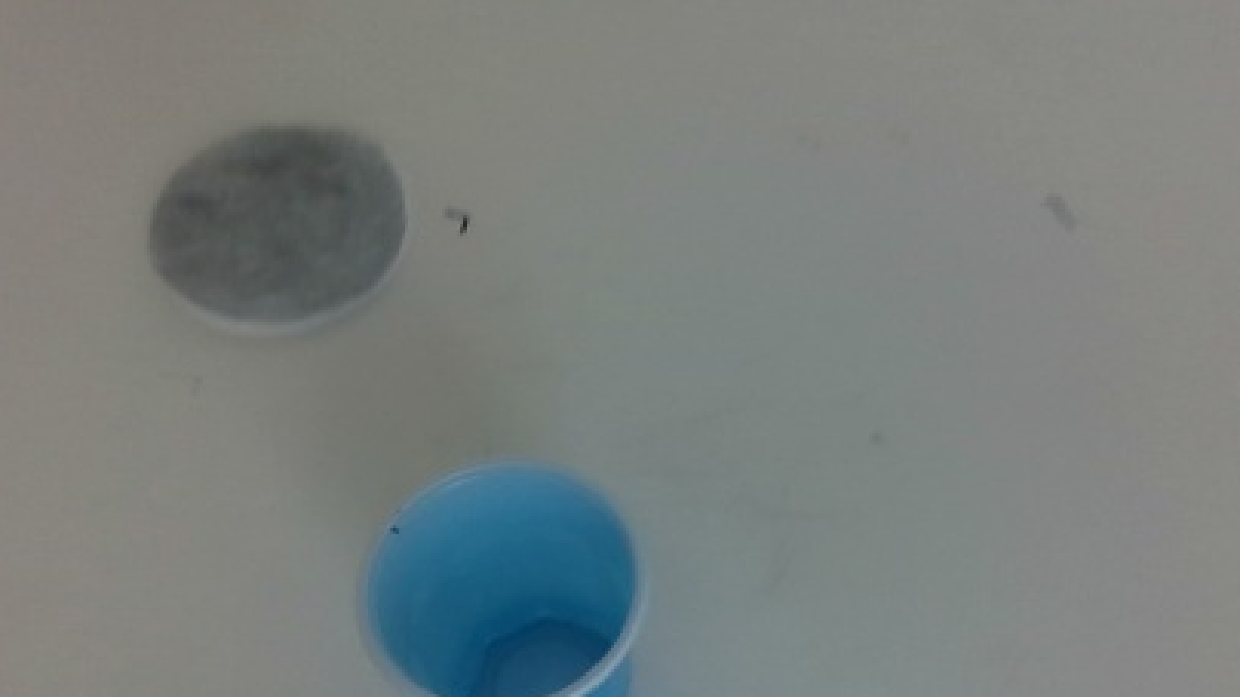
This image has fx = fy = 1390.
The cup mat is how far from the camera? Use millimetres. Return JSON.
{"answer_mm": 464}
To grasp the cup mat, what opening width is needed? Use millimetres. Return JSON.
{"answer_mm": 83}
